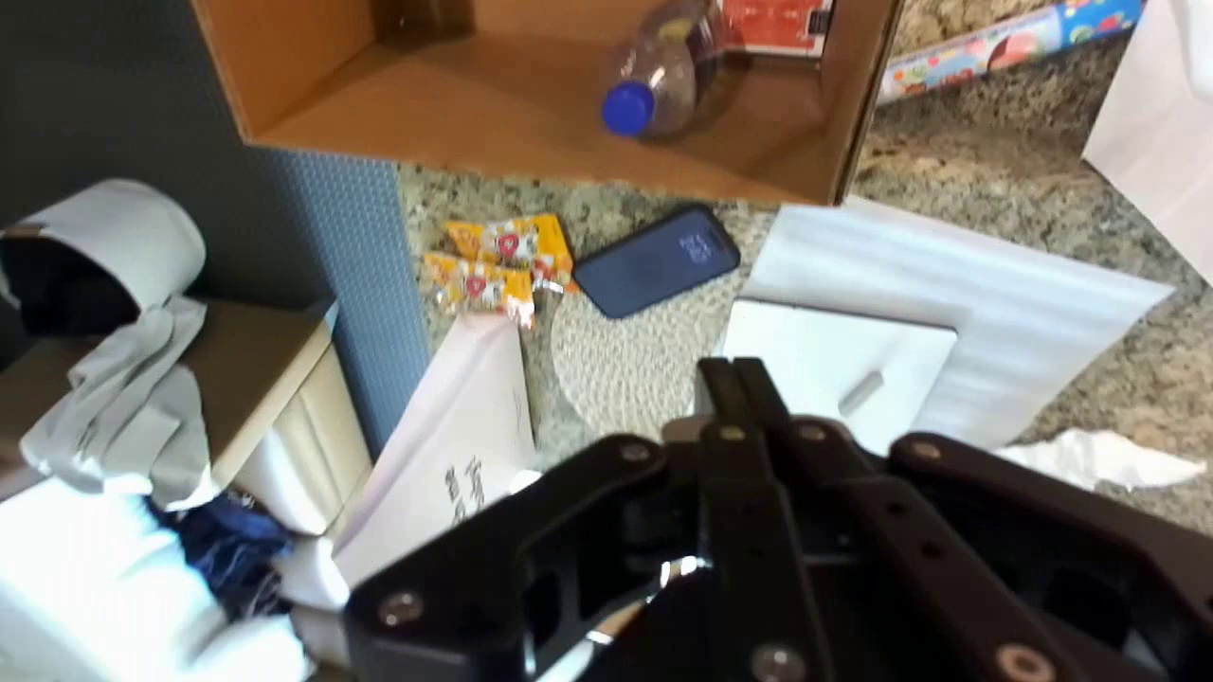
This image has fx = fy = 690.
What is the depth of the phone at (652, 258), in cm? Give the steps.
True size ≈ 7.5 cm
Endpoints: (636, 228), (673, 297)
Apparent size = sqrt((673 - 636)^2 + (297 - 228)^2) = 78 px
Distance from the camera = focal length * true size / apparent size = 690 * 7.5 / 78 = 66.3 cm
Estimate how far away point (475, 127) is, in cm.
48.6
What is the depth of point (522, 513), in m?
0.105
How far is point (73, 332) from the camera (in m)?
1.852
